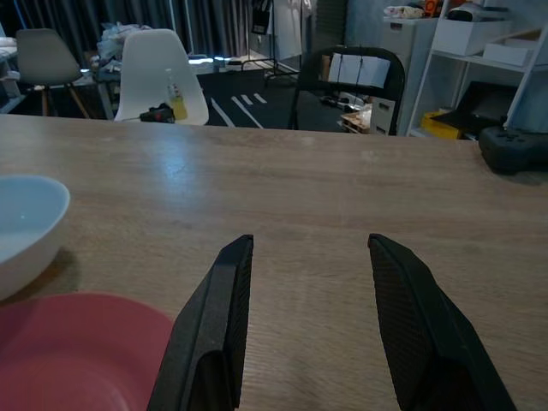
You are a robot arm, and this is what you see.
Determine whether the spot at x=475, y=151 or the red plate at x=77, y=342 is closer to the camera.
The red plate at x=77, y=342.
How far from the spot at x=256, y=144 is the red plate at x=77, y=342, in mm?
338 mm.
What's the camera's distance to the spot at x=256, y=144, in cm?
48.5 cm.
